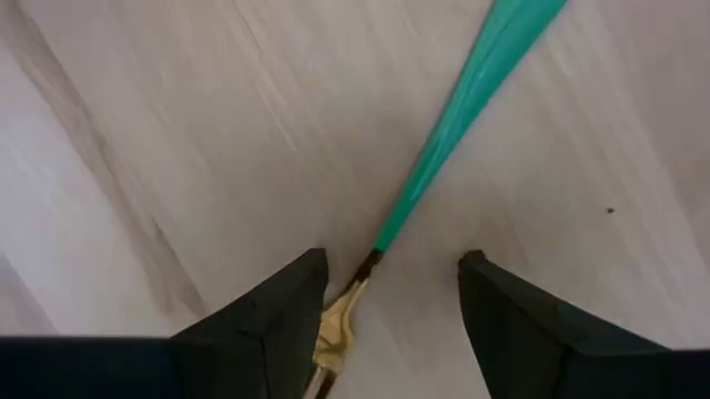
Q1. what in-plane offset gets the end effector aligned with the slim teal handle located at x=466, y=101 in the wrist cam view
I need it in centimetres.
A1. right 1.6, up 4.8

